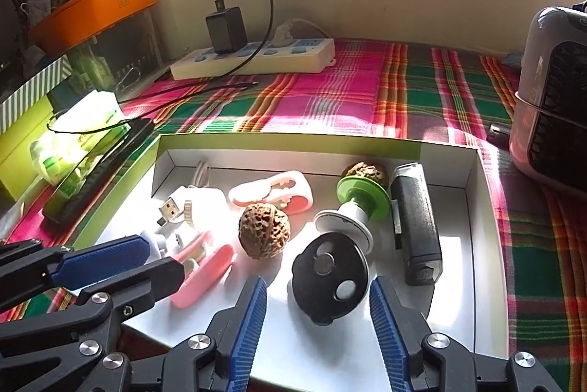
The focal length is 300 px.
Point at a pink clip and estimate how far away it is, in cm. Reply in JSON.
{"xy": [205, 271], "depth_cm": 15.4}
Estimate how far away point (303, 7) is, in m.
0.41
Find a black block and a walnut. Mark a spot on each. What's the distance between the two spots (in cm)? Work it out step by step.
Black block: at (417, 223), depth ≈ 14.2 cm
Walnut: at (264, 230), depth ≈ 15.6 cm
Gap across the image ≈ 7.7 cm
Depth gap = 15.6 - 14.2 = 1.4 cm
Total distance = √(gap across the image² + depth gap²) = √(7.7² + 1.4²) = 7.8 cm
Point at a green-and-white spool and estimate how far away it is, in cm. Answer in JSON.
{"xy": [357, 199], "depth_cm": 16.0}
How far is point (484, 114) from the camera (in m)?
0.25
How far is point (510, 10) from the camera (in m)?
0.30
